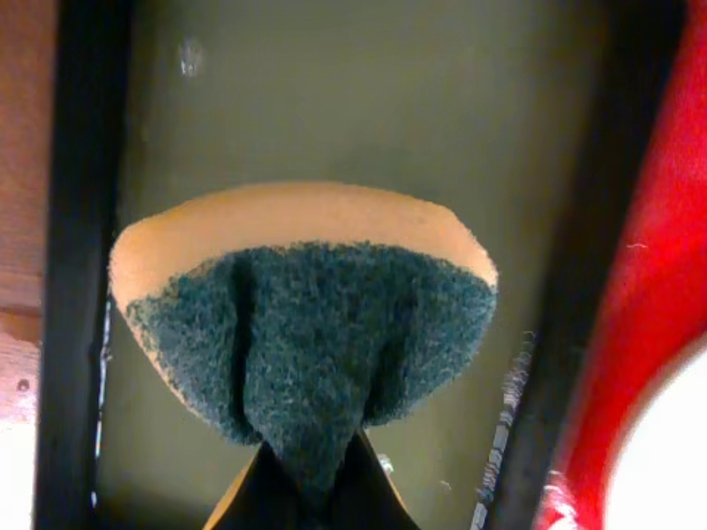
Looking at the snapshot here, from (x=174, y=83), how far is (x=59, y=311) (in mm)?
97

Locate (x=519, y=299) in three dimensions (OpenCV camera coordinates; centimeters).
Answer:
(6.6, 1.4, 19.6)

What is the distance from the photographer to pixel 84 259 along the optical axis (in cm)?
17.8

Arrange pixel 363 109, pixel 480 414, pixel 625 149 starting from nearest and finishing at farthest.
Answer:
pixel 625 149
pixel 363 109
pixel 480 414

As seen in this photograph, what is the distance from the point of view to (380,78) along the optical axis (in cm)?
18.1

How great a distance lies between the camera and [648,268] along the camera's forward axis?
193 millimetres

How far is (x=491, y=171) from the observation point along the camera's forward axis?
187 mm

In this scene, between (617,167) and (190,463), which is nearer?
(617,167)

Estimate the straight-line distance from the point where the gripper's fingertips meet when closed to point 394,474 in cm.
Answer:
13.4

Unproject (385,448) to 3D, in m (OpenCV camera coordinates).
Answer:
(0.014, 0.080, 0.210)

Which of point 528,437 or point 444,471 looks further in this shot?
point 444,471

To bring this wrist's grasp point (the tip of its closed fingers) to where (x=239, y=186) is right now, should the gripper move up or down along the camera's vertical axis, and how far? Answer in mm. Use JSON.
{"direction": "up", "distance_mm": 66}

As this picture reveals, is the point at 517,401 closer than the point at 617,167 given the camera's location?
No

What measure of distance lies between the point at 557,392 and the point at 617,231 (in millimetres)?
60

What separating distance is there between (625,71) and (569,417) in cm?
11.8

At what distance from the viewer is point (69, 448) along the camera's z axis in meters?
0.191

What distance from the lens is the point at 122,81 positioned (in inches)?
7.06

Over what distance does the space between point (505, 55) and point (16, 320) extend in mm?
236

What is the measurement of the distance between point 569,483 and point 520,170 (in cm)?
13.6

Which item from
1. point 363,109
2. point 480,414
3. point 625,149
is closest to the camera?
point 625,149

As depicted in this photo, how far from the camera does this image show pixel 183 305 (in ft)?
0.210

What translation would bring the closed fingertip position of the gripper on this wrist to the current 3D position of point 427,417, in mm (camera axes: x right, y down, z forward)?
(39, 31, 112)

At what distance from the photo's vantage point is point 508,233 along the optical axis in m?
0.191

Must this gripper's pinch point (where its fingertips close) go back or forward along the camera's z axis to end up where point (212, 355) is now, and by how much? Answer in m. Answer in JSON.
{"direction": "back", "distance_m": 0.026}

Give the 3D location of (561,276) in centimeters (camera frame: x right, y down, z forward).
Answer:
(7.9, 0.4, 18.6)

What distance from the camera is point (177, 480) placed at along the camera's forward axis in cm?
21.7

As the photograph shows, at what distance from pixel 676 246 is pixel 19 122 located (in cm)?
27.1
